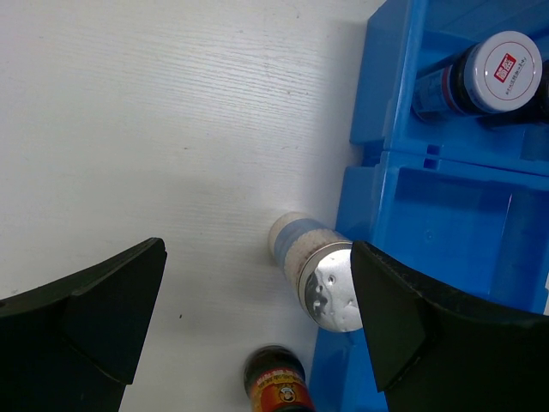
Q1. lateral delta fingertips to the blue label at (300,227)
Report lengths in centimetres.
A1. 3.3 right

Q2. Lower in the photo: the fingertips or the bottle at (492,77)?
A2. the fingertips

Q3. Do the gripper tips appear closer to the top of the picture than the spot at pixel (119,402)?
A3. yes

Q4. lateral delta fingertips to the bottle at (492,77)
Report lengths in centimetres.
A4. 18.1 right

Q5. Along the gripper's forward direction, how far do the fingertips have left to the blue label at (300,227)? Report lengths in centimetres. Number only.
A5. 9.0

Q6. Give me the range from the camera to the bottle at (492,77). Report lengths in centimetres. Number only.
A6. 26.2

